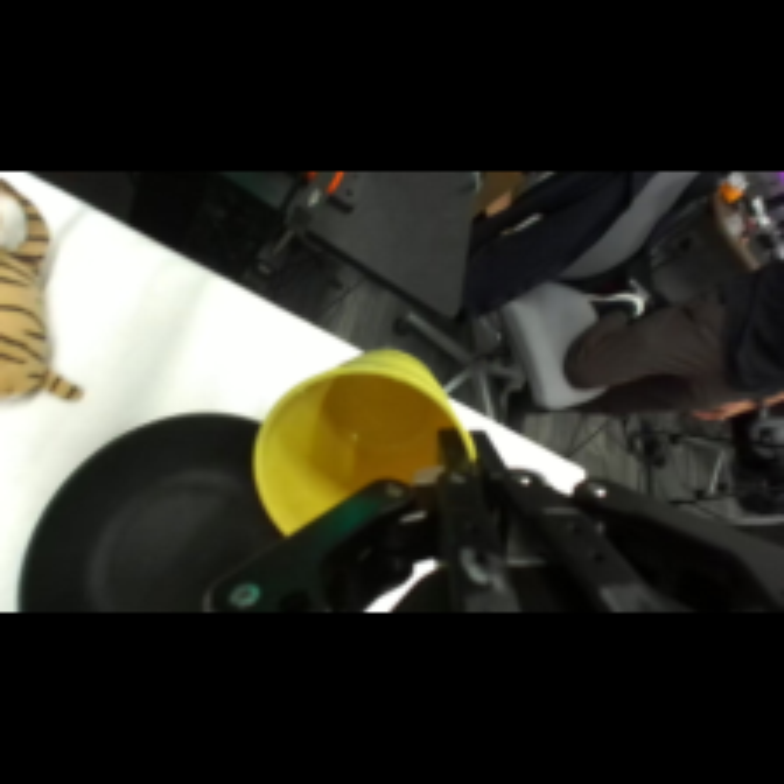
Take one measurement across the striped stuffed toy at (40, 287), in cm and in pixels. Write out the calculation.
True span ≈ 11.0 cm
Edge pixels: (40, 215), (40, 390)
Span in the image = 390 - 215 = 175 px
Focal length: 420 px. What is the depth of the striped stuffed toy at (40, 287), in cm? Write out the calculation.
Depth = focal length · true span / span in the image = 420 · 11.0 / 175 = 26.4 cm
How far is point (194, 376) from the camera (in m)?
0.31
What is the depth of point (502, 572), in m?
0.08
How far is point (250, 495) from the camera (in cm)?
31.0
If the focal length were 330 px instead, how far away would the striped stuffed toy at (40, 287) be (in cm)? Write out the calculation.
Depth = focal length · true span / span in the image = 330 · 11.0 / 175 = 20.7 cm
